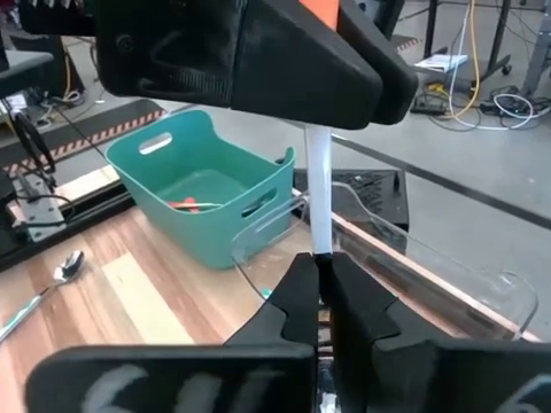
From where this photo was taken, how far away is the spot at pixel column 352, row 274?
About 8.8 cm
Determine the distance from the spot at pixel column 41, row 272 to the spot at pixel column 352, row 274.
About 58.3 cm
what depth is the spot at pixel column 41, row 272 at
About 54.1 cm
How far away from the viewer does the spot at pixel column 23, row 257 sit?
About 56.4 cm
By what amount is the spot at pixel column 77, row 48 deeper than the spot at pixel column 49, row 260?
About 292.9 cm
